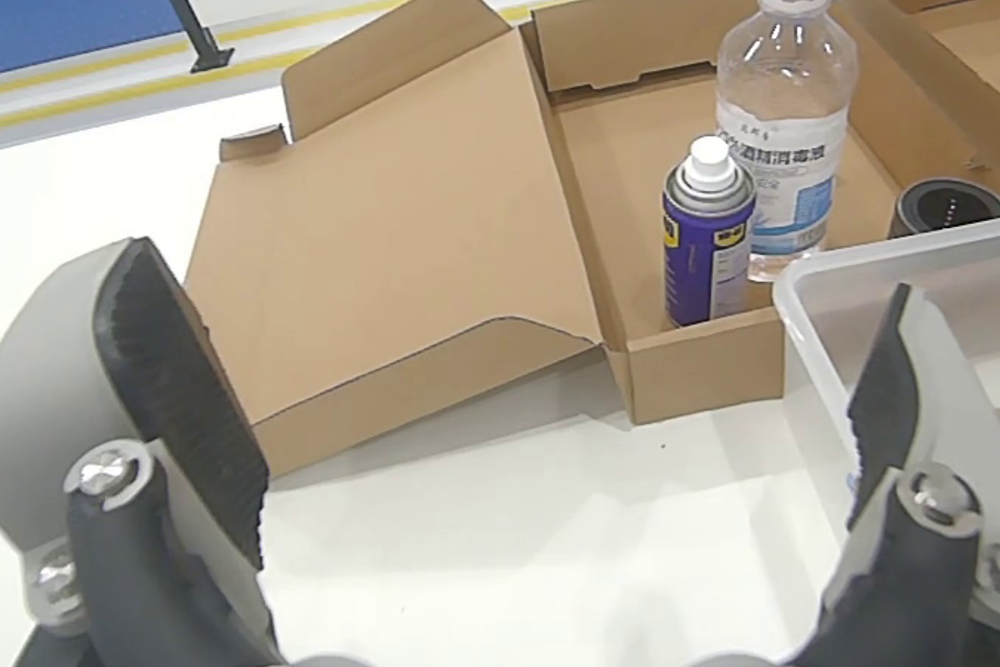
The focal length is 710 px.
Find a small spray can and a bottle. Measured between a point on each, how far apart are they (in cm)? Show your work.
Small spray can: pixel (711, 193), depth ≈ 33.0 cm
Bottle: pixel (790, 62), depth ≈ 31.9 cm
Offset across the image ≈ 6.7 cm
Depth offset = 33.0 - 31.9 = 1.1 cm
Straight-line distance = √(offset across the image² + depth offset²) = √(6.7² + 1.1²) = 6.8 cm
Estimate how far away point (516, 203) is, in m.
0.401
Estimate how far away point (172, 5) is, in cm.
243.1
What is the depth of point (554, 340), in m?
0.331
